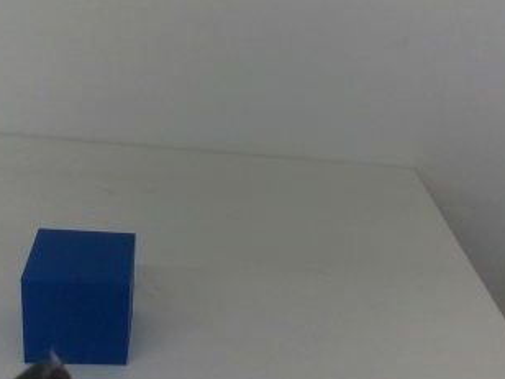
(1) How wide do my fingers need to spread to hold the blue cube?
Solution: My estimate is 5.3cm.
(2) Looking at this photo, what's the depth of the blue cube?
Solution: I'd say 36.4cm.
